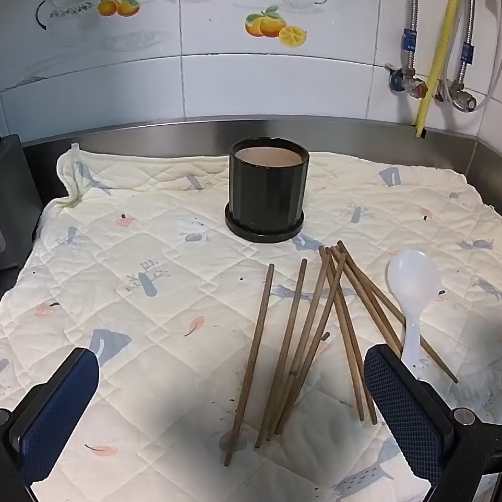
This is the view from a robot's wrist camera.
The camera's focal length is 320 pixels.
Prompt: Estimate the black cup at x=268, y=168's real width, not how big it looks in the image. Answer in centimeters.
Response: Roughly 9.6 centimeters.

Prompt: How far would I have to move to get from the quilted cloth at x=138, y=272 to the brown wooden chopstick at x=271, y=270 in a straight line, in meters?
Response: That's roughly 0.162 meters.

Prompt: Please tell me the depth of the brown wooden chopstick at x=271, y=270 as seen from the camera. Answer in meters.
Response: Somewhere near 0.384 meters.

